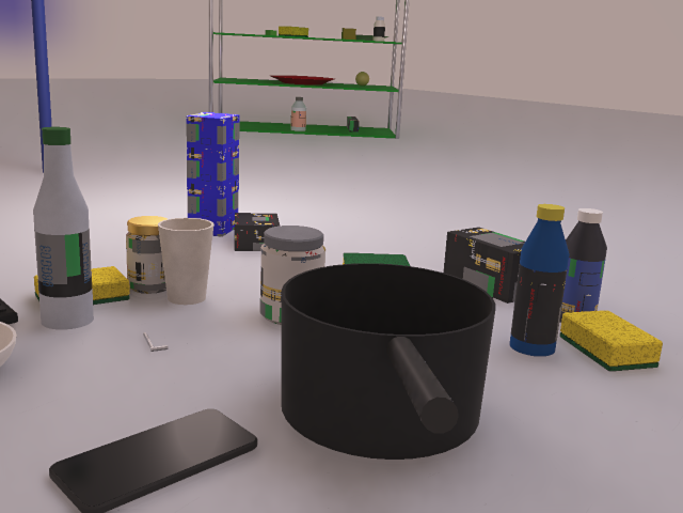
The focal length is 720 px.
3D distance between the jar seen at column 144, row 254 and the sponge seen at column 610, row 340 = 59.3 centimeters
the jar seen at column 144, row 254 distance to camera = 95.6 centimeters
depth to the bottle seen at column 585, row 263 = 91.7 centimeters
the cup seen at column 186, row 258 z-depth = 92.0 centimeters
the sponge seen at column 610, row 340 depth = 81.4 centimeters
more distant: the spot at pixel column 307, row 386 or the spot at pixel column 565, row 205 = the spot at pixel column 565, row 205
